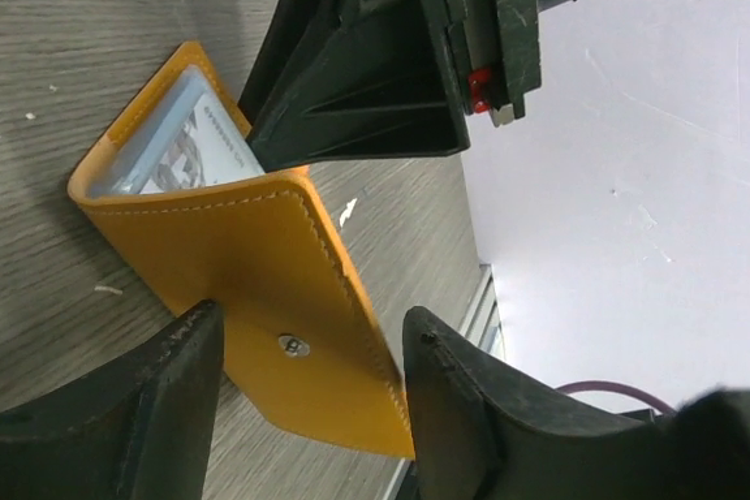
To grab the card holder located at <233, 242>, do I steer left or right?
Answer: left
